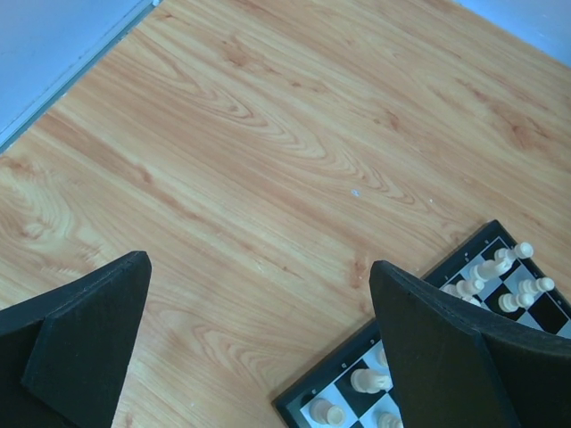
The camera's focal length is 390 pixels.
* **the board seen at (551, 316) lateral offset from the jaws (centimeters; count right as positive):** 26.7
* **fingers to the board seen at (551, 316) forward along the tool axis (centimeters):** 7.8
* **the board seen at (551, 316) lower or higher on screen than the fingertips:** lower
